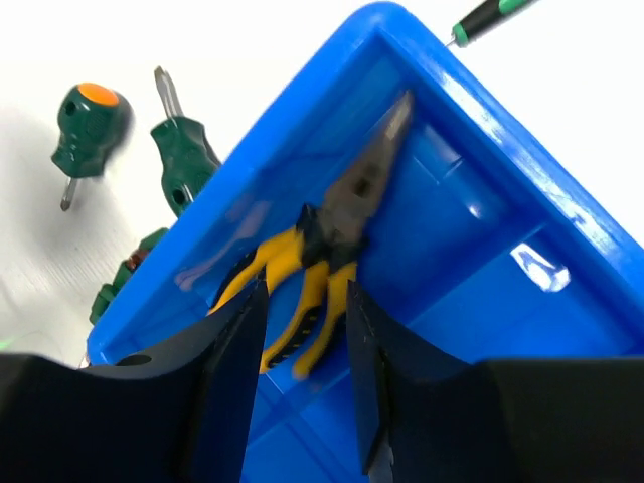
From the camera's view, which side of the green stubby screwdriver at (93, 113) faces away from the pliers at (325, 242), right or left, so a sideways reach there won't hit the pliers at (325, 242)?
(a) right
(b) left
(b)
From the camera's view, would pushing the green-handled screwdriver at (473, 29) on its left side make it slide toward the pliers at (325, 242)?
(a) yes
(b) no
(b)
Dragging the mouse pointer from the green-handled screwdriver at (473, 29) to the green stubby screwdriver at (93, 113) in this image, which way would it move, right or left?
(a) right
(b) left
(b)
